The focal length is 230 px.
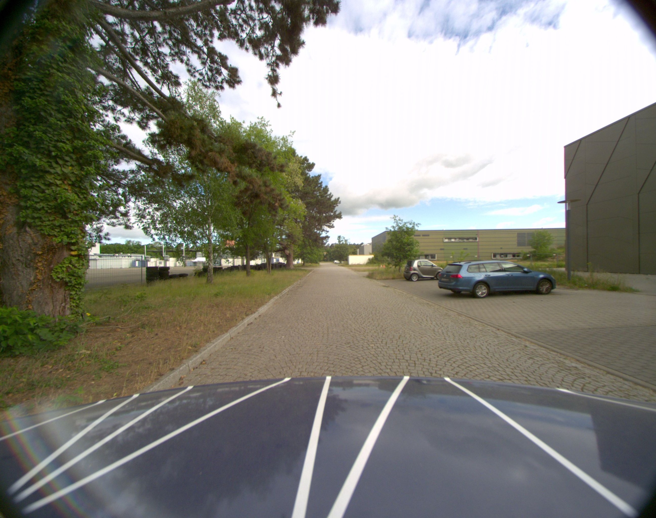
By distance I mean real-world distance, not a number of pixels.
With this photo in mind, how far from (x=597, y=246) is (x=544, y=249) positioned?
164 feet

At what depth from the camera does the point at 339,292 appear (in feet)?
39.8

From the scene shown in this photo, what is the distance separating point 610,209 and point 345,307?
20214 millimetres

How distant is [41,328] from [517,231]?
9394 cm

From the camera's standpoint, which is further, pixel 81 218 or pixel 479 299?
pixel 479 299

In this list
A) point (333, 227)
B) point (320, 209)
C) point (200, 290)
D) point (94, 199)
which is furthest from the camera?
point (333, 227)

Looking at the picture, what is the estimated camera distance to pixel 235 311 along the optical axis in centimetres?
691

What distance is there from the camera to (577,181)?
1728cm

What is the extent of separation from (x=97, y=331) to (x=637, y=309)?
1344cm

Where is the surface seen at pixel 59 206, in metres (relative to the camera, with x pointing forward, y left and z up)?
(3.35, 3.93, 0.80)

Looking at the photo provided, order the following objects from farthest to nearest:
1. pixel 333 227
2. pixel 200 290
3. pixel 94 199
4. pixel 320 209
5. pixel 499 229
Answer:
pixel 499 229
pixel 333 227
pixel 320 209
pixel 200 290
pixel 94 199

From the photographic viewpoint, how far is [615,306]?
23.6 feet

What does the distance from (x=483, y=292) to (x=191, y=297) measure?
11310mm

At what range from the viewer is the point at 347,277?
21957mm

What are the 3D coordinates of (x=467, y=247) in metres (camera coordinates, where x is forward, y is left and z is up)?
(72.05, -43.13, 4.32)

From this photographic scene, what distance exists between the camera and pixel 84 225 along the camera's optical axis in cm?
358

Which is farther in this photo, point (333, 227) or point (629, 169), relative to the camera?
point (333, 227)

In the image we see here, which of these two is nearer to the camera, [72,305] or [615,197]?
[72,305]

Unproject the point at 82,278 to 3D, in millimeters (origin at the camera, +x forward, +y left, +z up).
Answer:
(3824, 4091, -277)

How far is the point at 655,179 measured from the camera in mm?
13254

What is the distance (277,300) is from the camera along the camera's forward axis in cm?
985

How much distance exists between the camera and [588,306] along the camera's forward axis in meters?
7.36

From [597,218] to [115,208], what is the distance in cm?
2559
